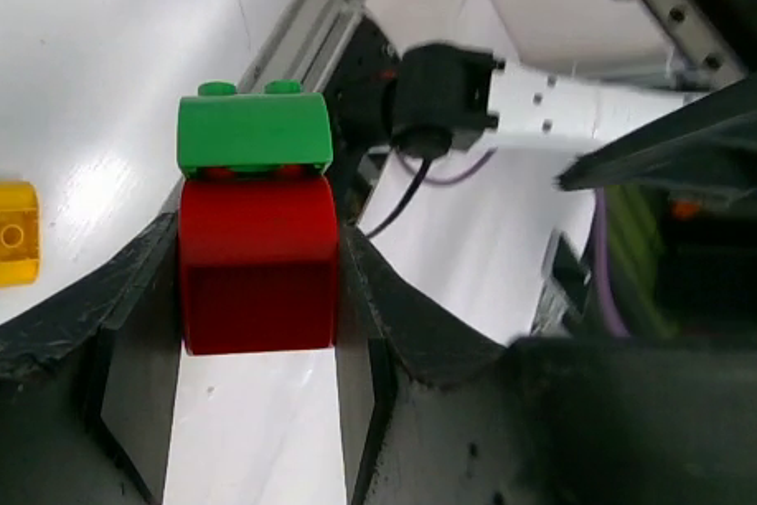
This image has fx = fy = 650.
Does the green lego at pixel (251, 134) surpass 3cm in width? no
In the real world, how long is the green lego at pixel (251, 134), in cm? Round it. approximately 3cm
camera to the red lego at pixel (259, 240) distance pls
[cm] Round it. approximately 13cm
